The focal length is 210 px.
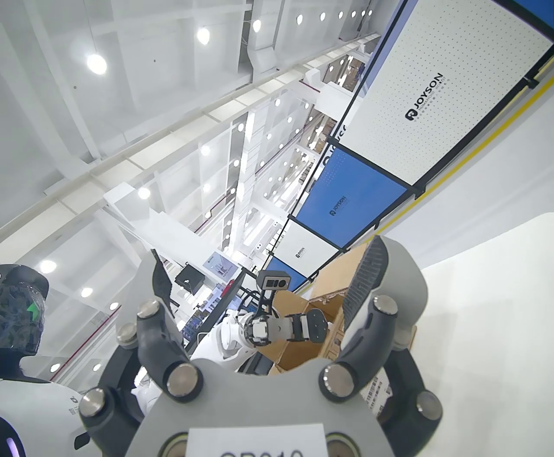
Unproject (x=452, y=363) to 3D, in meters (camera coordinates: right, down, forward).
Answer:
(0.293, 0.217, 0.318)

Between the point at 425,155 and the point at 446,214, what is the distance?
74.0cm

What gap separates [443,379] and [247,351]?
35.6 cm

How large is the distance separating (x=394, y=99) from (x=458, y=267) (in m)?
2.03

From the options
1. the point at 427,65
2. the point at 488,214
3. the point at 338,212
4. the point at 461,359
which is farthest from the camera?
the point at 338,212

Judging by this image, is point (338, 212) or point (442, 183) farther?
point (338, 212)

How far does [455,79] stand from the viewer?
60.14 inches

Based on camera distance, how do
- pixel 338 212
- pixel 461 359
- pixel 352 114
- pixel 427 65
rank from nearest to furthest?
1. pixel 461 359
2. pixel 427 65
3. pixel 352 114
4. pixel 338 212

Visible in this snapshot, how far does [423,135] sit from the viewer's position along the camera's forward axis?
6.228 ft

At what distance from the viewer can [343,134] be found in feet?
7.42

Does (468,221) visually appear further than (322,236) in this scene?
No

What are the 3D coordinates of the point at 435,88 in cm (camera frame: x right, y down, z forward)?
(138.6, -117.8, 162.7)

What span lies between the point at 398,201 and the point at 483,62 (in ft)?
4.73

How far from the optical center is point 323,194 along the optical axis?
9.455 feet

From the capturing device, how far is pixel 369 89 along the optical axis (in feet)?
6.15

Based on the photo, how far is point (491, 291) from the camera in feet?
1.05

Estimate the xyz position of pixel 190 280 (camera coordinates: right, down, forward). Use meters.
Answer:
(-1.480, 0.975, 3.913)

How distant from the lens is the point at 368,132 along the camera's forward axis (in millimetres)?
2121

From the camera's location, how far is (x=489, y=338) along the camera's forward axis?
0.928 ft

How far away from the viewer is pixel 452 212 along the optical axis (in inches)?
60.78

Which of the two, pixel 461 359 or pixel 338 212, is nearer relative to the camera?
pixel 461 359

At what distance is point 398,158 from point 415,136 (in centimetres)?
25.8

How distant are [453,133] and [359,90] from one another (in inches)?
36.56
